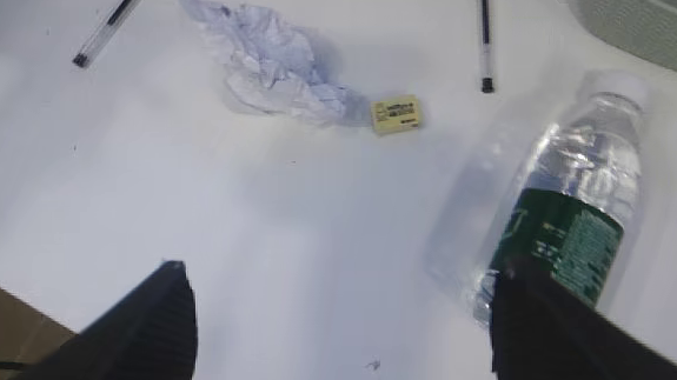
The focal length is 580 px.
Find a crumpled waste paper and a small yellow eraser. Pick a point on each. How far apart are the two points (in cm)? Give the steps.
Crumpled waste paper: pixel (272, 64), depth ≈ 36.3 cm
Small yellow eraser: pixel (397, 114), depth ≈ 39.3 cm
Difference in the image plane ≈ 8.7 cm
Depth difference = 39.3 − 36.3 = 3.0 cm
Straight-line distance = √(difference in the image plane² + depth difference²) = √(8.7² + 3.0²) = 9.2 cm
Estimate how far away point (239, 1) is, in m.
0.445
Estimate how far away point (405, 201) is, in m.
0.387
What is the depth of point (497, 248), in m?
0.339
